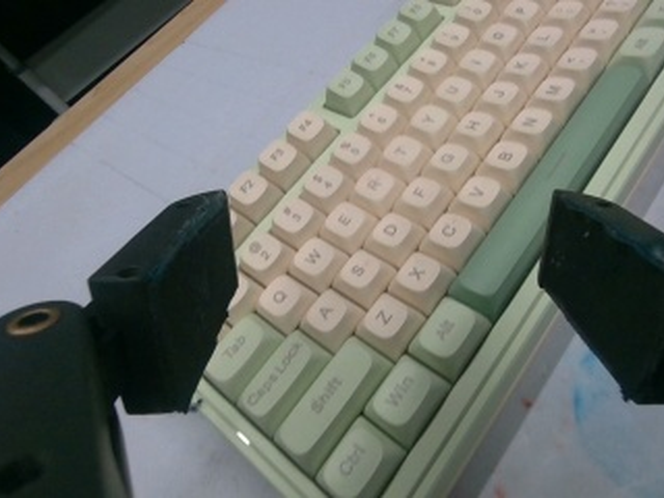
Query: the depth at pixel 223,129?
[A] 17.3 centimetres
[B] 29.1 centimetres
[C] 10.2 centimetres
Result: [B] 29.1 centimetres
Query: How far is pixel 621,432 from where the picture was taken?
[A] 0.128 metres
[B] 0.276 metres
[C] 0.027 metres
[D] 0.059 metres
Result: [A] 0.128 metres
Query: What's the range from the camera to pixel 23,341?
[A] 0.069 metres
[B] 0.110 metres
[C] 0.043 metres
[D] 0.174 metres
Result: [A] 0.069 metres
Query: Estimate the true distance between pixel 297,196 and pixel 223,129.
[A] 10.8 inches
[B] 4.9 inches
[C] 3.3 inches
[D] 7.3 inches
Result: [B] 4.9 inches
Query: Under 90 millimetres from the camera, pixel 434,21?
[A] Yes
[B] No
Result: [B] No
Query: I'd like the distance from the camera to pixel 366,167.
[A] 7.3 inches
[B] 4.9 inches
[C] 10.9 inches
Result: [A] 7.3 inches
